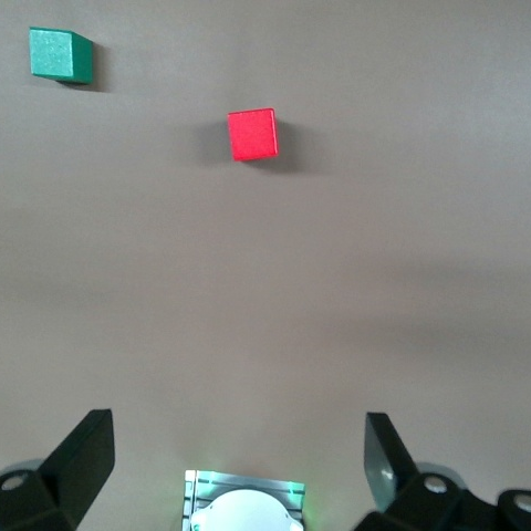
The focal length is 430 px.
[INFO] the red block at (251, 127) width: 49 mm
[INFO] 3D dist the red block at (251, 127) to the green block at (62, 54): 231 mm
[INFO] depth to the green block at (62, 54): 472 mm
